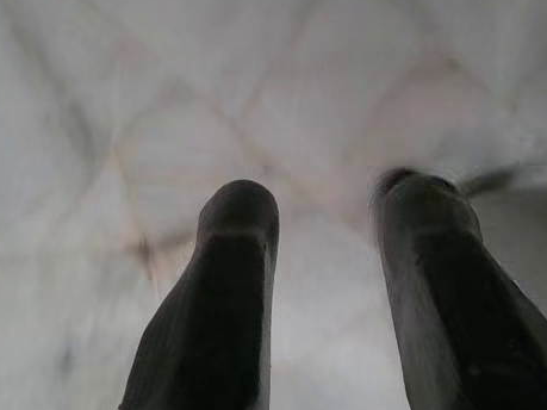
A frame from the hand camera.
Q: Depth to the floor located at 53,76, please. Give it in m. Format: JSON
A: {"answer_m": 0.652}
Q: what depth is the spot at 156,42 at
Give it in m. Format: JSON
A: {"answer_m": 0.621}
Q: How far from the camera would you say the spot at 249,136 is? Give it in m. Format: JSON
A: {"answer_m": 0.615}
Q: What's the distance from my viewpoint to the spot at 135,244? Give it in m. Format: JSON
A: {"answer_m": 0.660}
